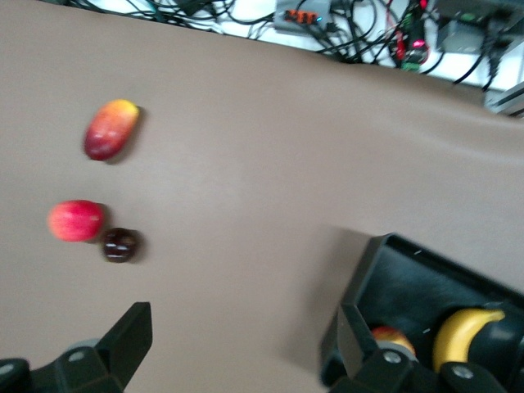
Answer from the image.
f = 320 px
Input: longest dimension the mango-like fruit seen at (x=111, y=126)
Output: approx. 4.7 inches
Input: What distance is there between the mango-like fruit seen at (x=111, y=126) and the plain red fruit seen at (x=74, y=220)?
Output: approx. 6.7 inches
